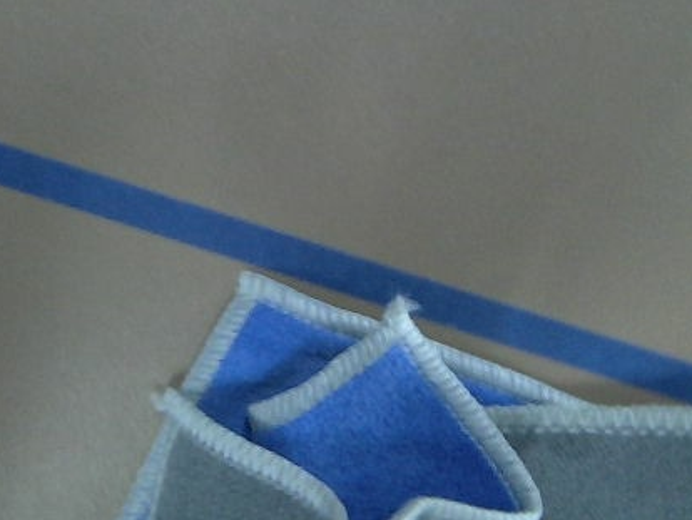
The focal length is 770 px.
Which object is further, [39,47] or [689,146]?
[689,146]

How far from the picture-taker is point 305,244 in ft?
0.690

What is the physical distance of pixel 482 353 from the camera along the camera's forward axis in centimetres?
21.8

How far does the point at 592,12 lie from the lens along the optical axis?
8.22 inches

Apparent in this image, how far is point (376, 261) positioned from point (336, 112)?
0.042m

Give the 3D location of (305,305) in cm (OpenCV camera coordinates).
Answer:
(-1.1, 1.2, 21.1)

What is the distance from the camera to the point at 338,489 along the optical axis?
0.654 feet

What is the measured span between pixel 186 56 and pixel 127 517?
0.129 meters

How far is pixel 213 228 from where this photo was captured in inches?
8.18

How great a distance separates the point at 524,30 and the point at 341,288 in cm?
8.5

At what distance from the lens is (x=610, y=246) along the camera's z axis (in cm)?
21.9

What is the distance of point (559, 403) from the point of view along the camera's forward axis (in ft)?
0.723

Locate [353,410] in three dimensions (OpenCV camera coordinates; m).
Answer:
(0.002, 0.039, 0.205)

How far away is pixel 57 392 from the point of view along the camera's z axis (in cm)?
21.2

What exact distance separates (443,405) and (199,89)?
0.105 meters

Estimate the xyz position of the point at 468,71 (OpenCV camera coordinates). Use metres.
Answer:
(0.033, -0.051, 0.208)

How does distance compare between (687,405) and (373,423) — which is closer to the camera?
(373,423)

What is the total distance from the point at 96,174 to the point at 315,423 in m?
0.088

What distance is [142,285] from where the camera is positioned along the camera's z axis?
209mm
